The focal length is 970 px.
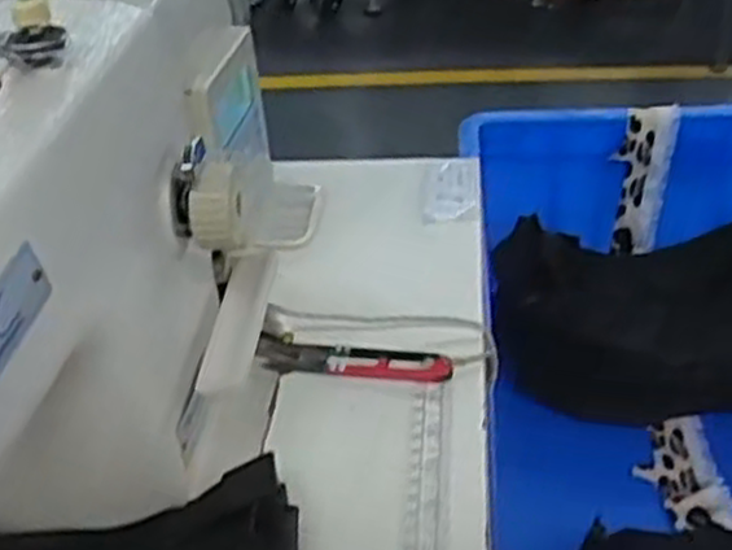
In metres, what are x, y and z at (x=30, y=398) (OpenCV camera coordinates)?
(-0.129, 0.047, 0.369)

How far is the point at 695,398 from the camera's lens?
0.83 meters

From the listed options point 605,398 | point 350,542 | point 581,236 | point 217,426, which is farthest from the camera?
point 581,236

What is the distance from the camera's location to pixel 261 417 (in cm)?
53.0

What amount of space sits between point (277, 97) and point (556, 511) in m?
2.22

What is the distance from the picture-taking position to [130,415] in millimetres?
432

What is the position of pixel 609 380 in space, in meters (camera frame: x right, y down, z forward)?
(0.201, 0.087, 0.810)

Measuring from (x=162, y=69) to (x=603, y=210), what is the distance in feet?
1.90

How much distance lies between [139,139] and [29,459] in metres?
0.15

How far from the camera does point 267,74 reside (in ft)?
9.28

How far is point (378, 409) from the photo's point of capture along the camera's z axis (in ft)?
1.69

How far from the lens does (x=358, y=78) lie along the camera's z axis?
2834 mm

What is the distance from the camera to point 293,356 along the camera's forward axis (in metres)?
0.55

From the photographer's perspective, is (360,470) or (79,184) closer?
(79,184)

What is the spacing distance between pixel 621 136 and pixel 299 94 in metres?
2.02

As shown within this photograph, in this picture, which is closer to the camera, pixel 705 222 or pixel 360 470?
pixel 360 470

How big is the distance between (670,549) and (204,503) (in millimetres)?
392

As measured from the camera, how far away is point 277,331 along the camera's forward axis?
0.57 metres

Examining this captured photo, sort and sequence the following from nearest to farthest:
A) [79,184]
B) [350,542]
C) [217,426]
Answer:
[79,184] < [350,542] < [217,426]

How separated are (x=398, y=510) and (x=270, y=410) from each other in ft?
0.33

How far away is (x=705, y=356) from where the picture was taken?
791 millimetres

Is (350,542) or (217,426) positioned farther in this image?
(217,426)

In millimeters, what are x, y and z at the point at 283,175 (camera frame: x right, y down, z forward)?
(-61, -73, 714)
